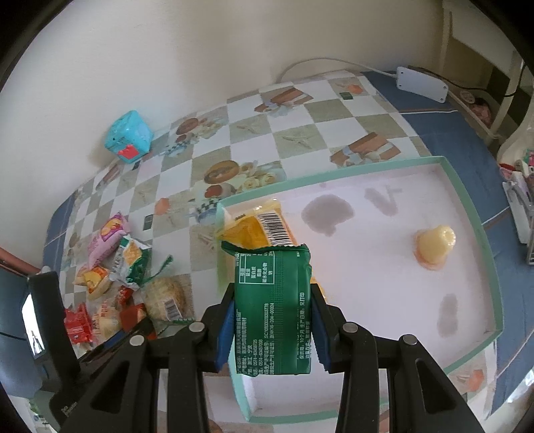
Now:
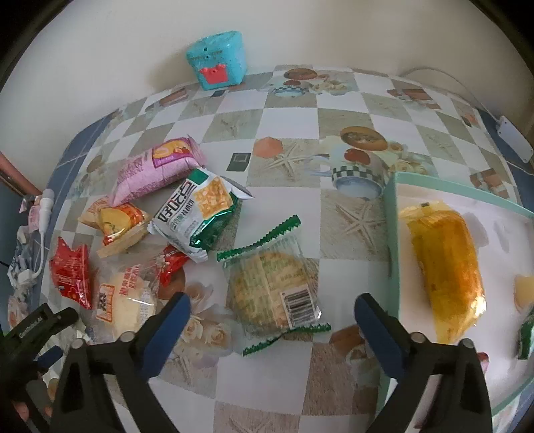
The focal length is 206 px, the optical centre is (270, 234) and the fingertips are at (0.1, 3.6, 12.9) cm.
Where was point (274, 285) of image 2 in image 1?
[159, 297]
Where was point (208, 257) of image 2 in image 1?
[139, 286]
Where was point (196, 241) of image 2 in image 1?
[129, 279]
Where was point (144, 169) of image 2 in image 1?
[98, 244]
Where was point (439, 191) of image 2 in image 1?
[270, 195]
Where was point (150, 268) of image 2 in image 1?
[114, 300]
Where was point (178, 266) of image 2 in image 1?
[129, 295]
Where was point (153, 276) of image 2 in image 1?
[117, 304]
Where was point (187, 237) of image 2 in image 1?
[125, 278]
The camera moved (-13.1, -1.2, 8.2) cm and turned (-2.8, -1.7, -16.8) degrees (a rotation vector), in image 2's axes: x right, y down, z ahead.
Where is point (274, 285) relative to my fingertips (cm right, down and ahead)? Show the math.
Match in image 1: (159, 297)
Lens distortion: too large to triangulate
Depth ≈ 12.5 cm
Right of the camera = (x − centre x) × depth / focal length = (274 − 270) × 12.5 / 206 = 0.2 cm
Down from the camera = (y − centre y) × depth / focal length = (285 − 234) × 12.5 / 206 = 3.1 cm
Offset = (right, down, depth) − fingertips = (0.2, 3.1, 12.5) − (0.1, 3.6, 12.9) = (0.1, -0.5, -0.4) cm
Would the fingertips close on that exact spot? yes
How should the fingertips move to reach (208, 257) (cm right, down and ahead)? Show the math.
Match in image 1: (139, 286)
Lens distortion: too large to triangulate
Depth ≈ 15.0 cm
Right of the camera ≈ -4.7 cm
Down from the camera ≈ 1.8 cm
Offset = (right, down, depth) − fingertips = (-4.7, 1.8, 15.0) − (0.1, 3.6, 12.9) = (-4.8, -1.8, 2.1) cm
Would the fingertips close on that exact spot? no
